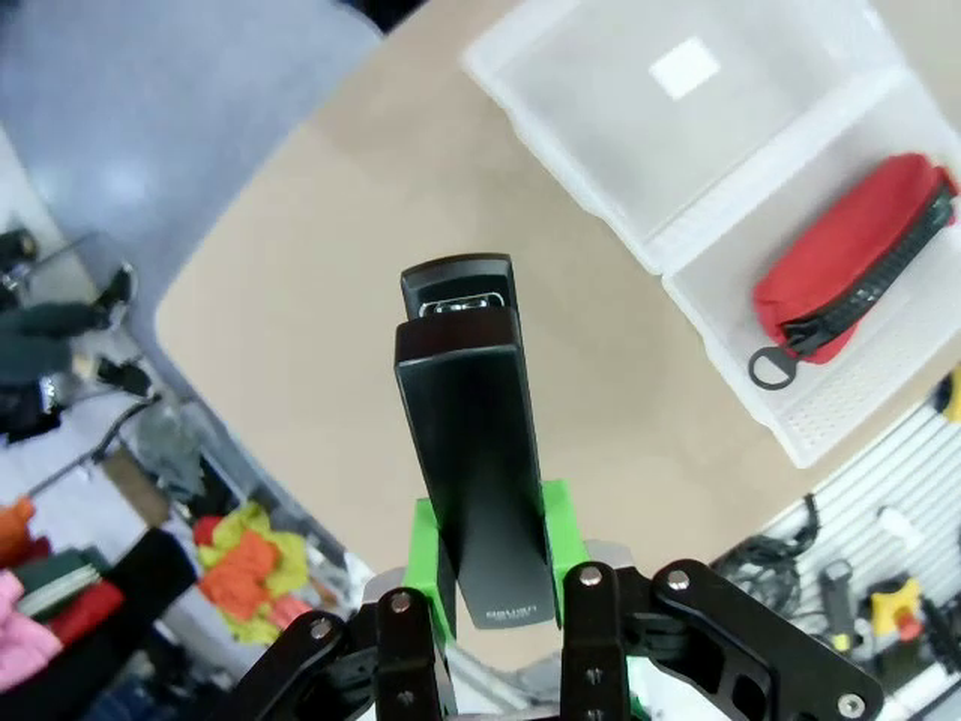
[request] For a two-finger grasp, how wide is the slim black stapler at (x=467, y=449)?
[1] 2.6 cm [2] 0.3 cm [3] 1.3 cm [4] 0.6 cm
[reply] 1
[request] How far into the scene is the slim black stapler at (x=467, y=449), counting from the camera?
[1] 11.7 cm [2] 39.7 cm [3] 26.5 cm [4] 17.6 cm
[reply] 1
